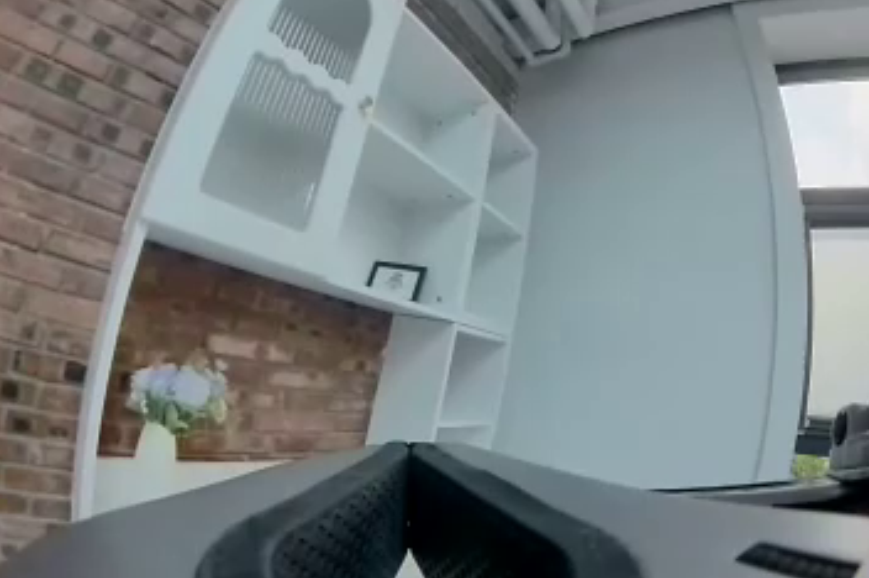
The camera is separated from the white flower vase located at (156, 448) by 498 millimetres.
